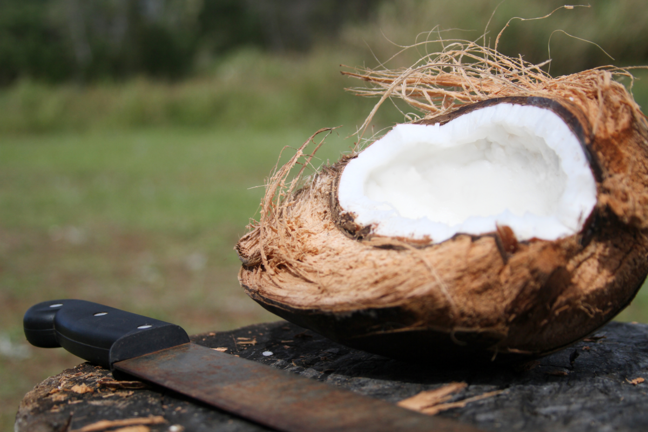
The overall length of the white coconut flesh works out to eleven centimetres.
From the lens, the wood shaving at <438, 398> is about twenty-eight centimetres away.
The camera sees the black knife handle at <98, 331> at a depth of thirty-one centimetres.
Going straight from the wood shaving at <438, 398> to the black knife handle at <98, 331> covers fifteen centimetres.
